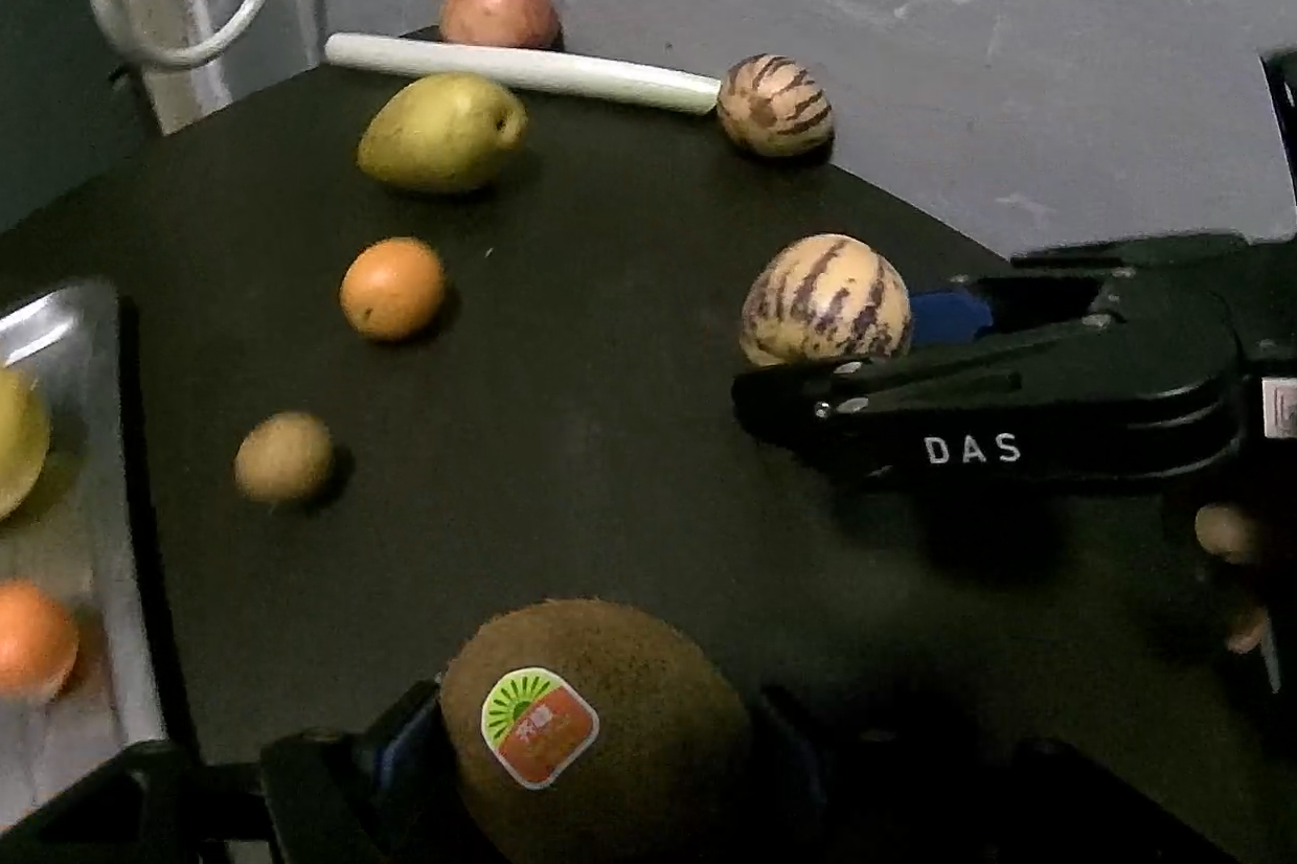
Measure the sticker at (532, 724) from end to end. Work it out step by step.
Real span ≈ 1.9 cm
Endpoints: (498, 760), (570, 686)
Span in the image = sqrt((570 - 498)^2 + (760 - 686)^2) = 103 px
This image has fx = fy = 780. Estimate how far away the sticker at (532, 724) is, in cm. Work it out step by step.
Depth = focal length * real span / span in the image = 780 * 1.9 / 103 = 14.4 cm
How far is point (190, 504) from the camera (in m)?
0.22
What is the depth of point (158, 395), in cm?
24.7
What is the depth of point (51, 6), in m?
0.63
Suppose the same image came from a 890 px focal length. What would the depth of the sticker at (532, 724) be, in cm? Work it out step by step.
Depth = focal length * real span / span in the image = 890 * 1.9 / 103 = 16.4 cm
